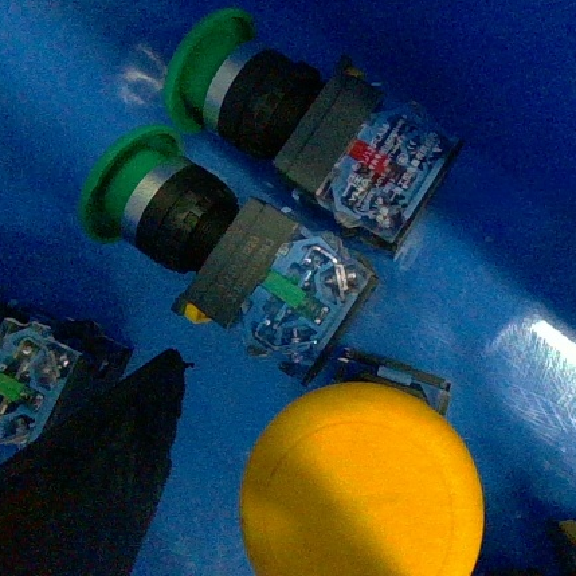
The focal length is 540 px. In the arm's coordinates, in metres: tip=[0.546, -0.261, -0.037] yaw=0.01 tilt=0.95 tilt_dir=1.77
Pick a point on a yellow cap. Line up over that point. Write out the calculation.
Yellow cap: pixel (364, 480)
Spot straight below the gripper: (426, 408)
Error right in the picture: about -0.003 m
Error up in the picture: about -0.019 m
Picture right, in the arm's axes = (cos(yaw), sin(yaw)) = (cos(0.01), sin(0.01)) = (1.000, 0.010)
Picture up, in the arm's axes = (-sin(yaw), cos(yaw)) = (-0.010, 1.000)
Move = error right * picture right + error up * picture up = -0.003 * (1.000, 0.010) + (-0.019) * (-0.010, 1.000) = (-0.003, -0.019) m
Goal = tip + move = (0.546, -0.261) + (-0.003, -0.019) = (0.543, -0.280) m
Distance to move = sqrt((-0.003)^2 + (-0.019)^2) = 0.019 m
Already lined up (within 0.02 m)? 0.019 < 0.02, so yes
